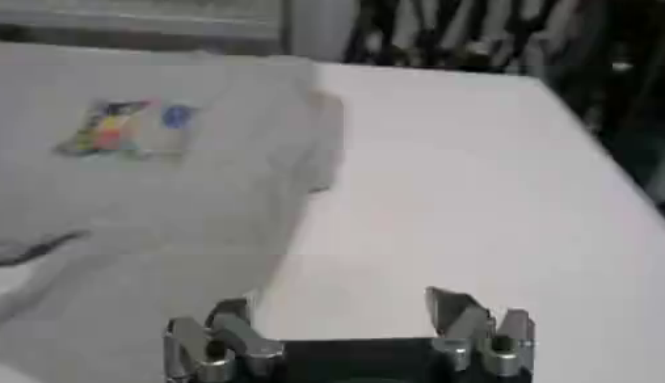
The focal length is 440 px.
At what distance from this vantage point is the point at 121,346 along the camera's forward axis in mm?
300

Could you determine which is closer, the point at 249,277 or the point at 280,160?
the point at 249,277

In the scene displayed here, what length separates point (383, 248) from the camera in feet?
1.264

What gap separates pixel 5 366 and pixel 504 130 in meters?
0.554

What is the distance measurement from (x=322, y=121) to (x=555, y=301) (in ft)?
1.142

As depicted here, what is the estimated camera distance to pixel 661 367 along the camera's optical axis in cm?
29.3

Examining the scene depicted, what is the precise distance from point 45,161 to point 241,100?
0.243m

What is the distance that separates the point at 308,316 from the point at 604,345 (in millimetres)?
216

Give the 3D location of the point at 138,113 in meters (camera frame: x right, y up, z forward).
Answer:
(-0.245, 0.098, 0.552)

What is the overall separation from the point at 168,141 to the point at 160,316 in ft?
0.847

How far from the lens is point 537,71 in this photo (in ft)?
3.795

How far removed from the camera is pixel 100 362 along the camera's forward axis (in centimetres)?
28.9

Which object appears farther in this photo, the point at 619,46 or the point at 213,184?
the point at 619,46

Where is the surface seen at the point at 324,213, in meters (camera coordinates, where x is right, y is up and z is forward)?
(-0.008, -0.021, 0.423)

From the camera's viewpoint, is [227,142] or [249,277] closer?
[249,277]

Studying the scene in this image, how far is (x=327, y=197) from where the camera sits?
44.2cm

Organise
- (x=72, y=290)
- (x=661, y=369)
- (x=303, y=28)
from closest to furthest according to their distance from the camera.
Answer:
(x=661, y=369)
(x=72, y=290)
(x=303, y=28)

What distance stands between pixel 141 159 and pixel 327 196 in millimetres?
218

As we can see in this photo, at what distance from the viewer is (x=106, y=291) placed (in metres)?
0.342

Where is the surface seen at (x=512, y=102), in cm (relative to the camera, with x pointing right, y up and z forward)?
(25.6, 12.6, 62.2)

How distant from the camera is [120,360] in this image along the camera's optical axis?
291mm

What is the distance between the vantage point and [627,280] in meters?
0.357

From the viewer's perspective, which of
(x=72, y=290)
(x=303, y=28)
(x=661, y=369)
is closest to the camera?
(x=661, y=369)
